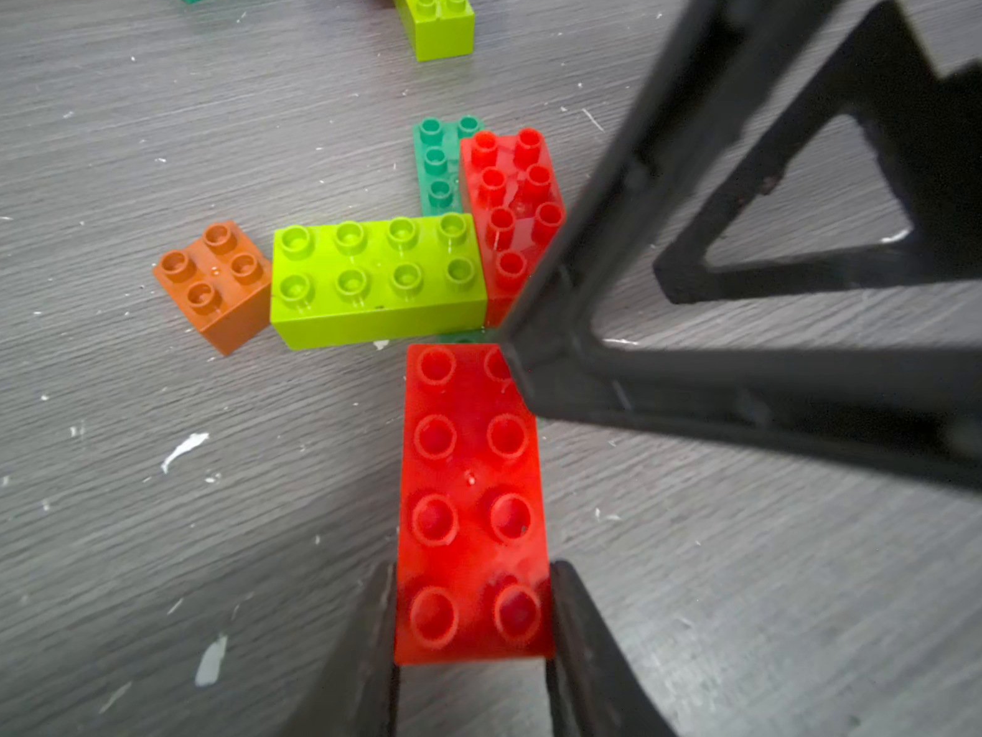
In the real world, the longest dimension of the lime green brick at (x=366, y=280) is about 0.06 m.
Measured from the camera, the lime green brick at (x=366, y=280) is 0.12 m away.
